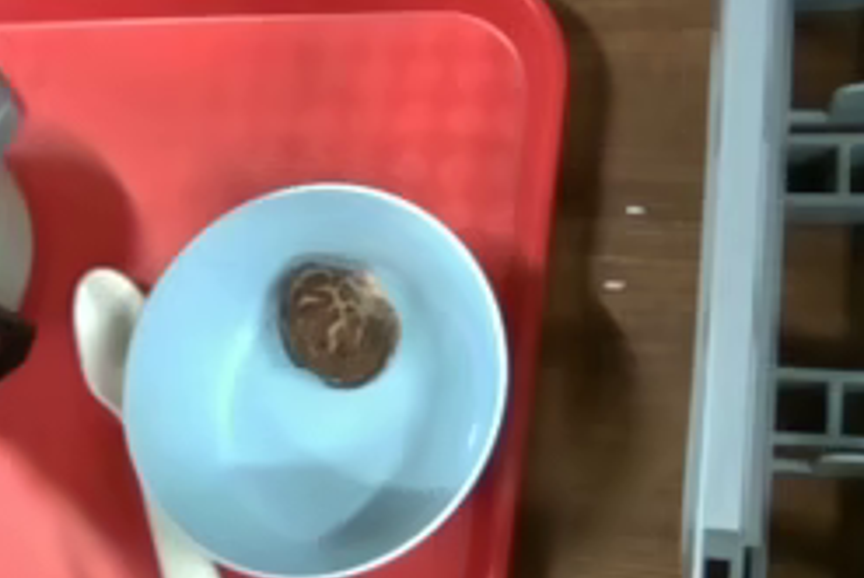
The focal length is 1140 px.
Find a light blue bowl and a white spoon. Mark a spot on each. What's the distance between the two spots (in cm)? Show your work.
Light blue bowl: pixel (302, 471), depth ≈ 37.3 cm
White spoon: pixel (110, 299), depth ≈ 40.3 cm
Difference in the image plane ≈ 9.0 cm
Depth difference = 40.3 - 37.3 = 3.0 cm
Straight-line distance = √(difference in the image plane² + depth difference²) = √(9.0² + 3.0²) = 9.5 cm
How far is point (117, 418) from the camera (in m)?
0.404
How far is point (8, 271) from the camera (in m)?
0.407
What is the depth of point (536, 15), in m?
0.370
